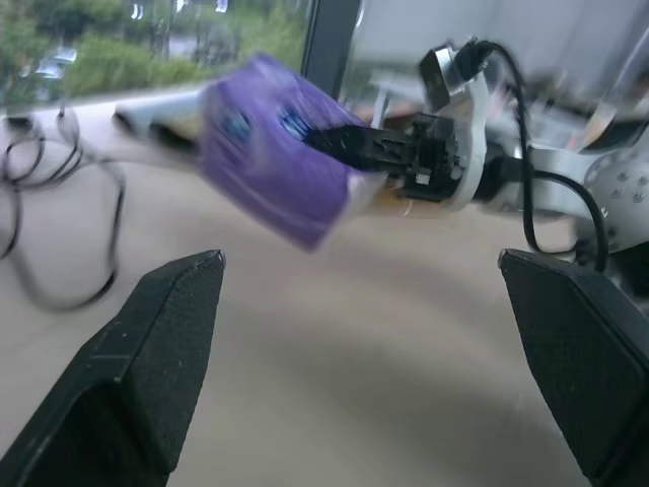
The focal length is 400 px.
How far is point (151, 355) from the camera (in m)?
0.06
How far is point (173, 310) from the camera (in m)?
0.07
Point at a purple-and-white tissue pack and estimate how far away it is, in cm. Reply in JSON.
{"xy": [262, 107], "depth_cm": 27.0}
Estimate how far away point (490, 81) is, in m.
0.27
